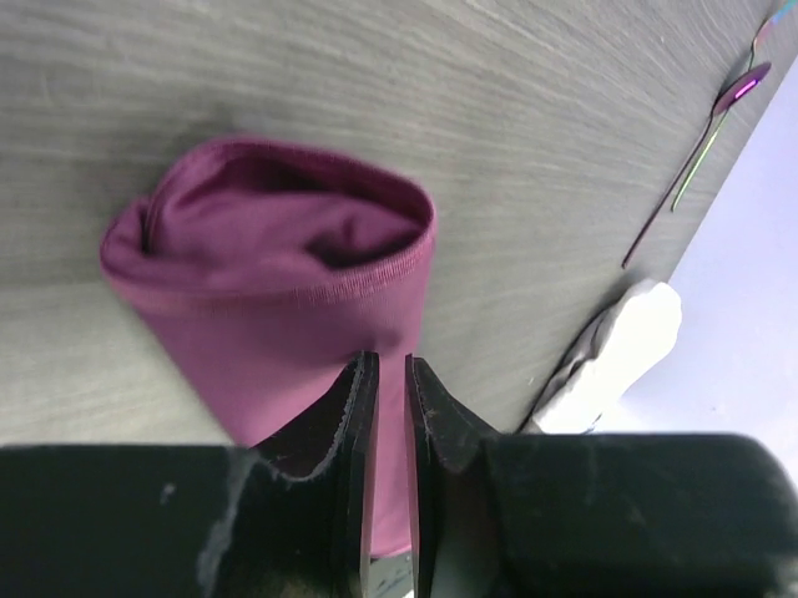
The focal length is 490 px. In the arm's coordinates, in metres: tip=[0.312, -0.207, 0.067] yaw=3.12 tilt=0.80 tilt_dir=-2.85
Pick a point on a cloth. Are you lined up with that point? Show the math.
Cloth: at (627, 339)
Going straight down, the gripper lands at: (288, 288)
Error right in the picture ≈ 0.354 m
Error up in the picture ≈ -0.226 m
Picture right, in the arm's axes = (cos(yaw), sin(yaw)) = (cos(3.12), sin(3.12)) = (-1.000, 0.022)
Picture up, in the arm's axes = (-sin(yaw), cos(yaw)) = (-0.022, -1.000)
Move = error right * picture right + error up * picture up = 0.354 * (-1.000, 0.022) + (-0.226) * (-0.022, -1.000) = (-0.349, 0.234) m
Goal = tip + move = (0.312, -0.207) + (-0.349, 0.234) = (-0.037, 0.027) m
Length of the move = sqrt((-0.349)^2 + 0.234^2) = 0.420 m
Lined up (within 0.02 m)? 0.420 >= 0.02, so no
